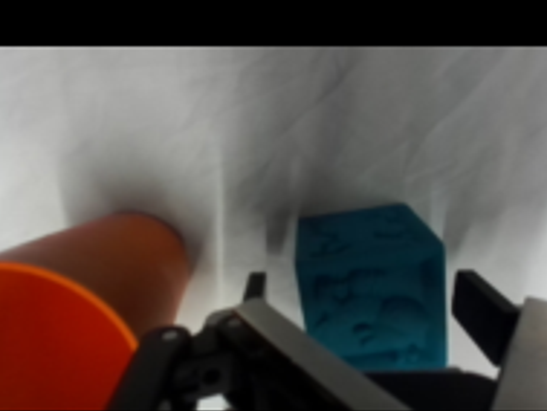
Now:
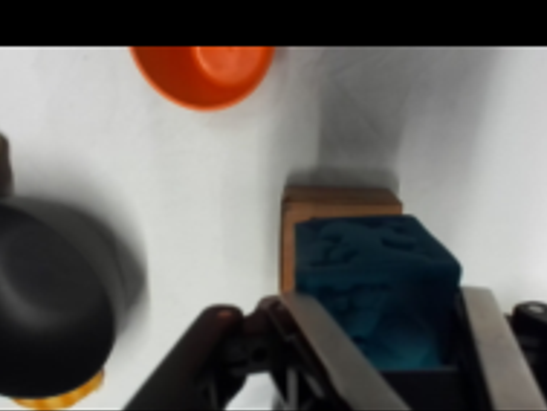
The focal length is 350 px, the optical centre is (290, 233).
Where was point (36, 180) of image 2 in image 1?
out of view
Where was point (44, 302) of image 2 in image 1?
out of view
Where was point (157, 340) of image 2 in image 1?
out of view
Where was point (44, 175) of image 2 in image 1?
out of view
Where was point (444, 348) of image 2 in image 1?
moved
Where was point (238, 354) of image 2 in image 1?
on the gripper
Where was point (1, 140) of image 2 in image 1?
out of view
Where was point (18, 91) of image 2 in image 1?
out of view
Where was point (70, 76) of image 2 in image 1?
out of view
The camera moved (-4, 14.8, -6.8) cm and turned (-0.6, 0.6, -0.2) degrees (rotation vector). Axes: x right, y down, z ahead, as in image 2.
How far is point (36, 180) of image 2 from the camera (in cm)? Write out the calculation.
Same point in image 1: out of view, so can't triangulate
Depth by eye ≈ 29.3 cm
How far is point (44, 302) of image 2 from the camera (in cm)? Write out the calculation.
Same point in image 1: out of view, so can't triangulate
Depth by eye ≈ 33.0 cm
